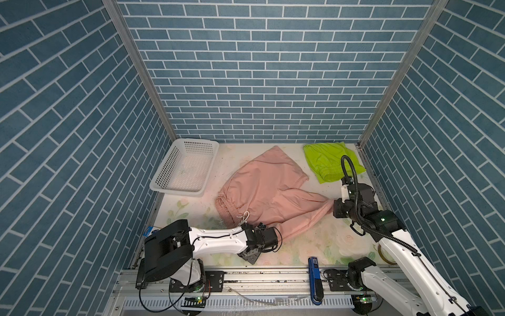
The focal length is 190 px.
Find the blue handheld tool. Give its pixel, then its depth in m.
(313, 263), 0.766 m
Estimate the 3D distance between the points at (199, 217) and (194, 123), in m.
0.56
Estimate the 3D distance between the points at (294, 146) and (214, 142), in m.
0.50
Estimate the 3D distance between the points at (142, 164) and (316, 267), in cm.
89.5
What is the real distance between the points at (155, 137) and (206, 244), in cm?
80.2
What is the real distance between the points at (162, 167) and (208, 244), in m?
0.68
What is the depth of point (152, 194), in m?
1.01
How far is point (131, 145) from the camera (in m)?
0.84
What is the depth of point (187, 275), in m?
0.58
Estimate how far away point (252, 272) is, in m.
0.79
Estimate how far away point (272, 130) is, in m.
1.21
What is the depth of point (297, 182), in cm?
103.7
